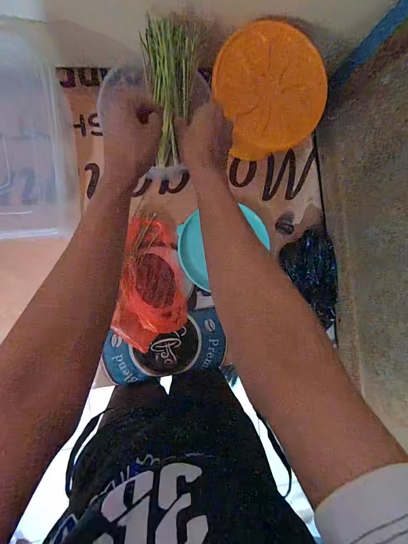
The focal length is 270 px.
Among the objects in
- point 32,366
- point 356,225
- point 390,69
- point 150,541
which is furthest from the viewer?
point 356,225

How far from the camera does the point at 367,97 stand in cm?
46.0

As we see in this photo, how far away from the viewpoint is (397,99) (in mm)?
413

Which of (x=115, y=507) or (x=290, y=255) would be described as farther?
(x=290, y=255)

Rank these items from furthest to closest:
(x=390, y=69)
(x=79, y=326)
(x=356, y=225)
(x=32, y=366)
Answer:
1. (x=356, y=225)
2. (x=390, y=69)
3. (x=79, y=326)
4. (x=32, y=366)

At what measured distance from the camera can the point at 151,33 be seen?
41.4 cm

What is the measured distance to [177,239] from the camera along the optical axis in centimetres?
55.0

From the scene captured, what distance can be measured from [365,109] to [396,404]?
0.510 meters

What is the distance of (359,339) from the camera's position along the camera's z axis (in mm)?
539

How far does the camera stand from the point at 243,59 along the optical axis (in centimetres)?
44.1

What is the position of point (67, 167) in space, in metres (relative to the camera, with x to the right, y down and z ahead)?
(-0.266, -0.205, 0.531)

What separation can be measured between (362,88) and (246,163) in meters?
0.228

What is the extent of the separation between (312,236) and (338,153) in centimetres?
16.7

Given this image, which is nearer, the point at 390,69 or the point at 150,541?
the point at 150,541

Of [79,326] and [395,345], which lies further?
[395,345]

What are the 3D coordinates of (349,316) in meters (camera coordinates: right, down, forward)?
(0.300, 0.092, 0.558)

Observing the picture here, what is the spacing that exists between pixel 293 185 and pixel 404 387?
428mm

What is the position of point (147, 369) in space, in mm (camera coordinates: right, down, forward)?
(-116, 200, 556)

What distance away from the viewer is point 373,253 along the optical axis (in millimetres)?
485

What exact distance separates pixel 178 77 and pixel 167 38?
0.050 m

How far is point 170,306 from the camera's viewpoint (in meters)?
0.542

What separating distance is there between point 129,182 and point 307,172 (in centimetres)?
42.6

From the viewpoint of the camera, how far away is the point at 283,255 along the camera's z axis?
56.4 centimetres
